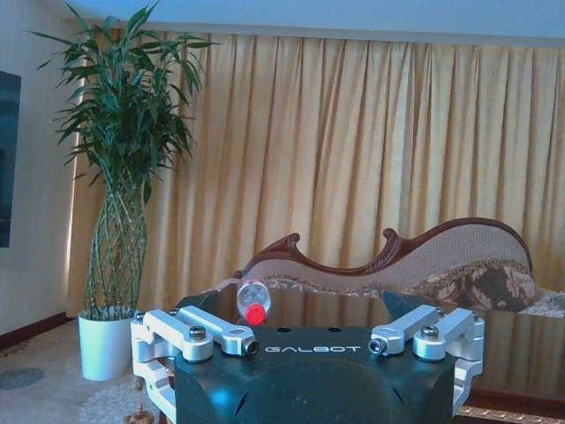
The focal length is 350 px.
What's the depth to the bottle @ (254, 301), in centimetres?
Its depth is about 60.2 centimetres.
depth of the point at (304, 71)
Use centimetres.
Estimated at 260.2 centimetres.
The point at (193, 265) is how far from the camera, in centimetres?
Around 263.0 centimetres.
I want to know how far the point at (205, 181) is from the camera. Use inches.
I'd say 104.3 inches.
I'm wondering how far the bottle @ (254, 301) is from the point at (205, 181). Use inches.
About 85.0 inches, straight-line.
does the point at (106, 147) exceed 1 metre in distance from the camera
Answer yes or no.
Yes
